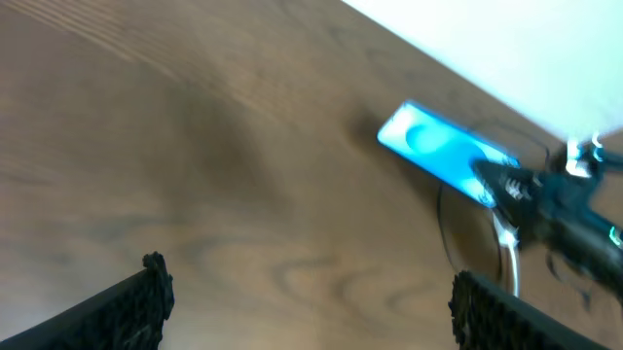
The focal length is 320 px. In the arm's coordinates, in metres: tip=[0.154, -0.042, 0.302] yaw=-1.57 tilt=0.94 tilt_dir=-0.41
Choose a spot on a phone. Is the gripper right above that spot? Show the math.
Phone: pixel (419, 134)
Spot straight below the gripper: (178, 296)
Gap right in the picture ≈ 0.232 m
Gap up in the picture ≈ 0.190 m
Picture right, in the arm's axes = (cos(yaw), sin(yaw)) = (cos(-1.57), sin(-1.57)) = (0.001, -1.000)
Picture up, in the arm's axes = (-sin(yaw), cos(yaw)) = (1.000, 0.001)
Move = gap right × picture right + gap up × picture up = 0.232 × (0.001, -1.000) + 0.190 × (1.000, 0.001) = (0.190, -0.232) m
New position = tip + move = (0.154, -0.042) + (0.190, -0.232) = (0.344, -0.274) m
Distance to move = √(0.190² + (-0.232)²) = 0.300 m
Lined up (within 0.02 m)? 0.300 ≥ 0.02, so no
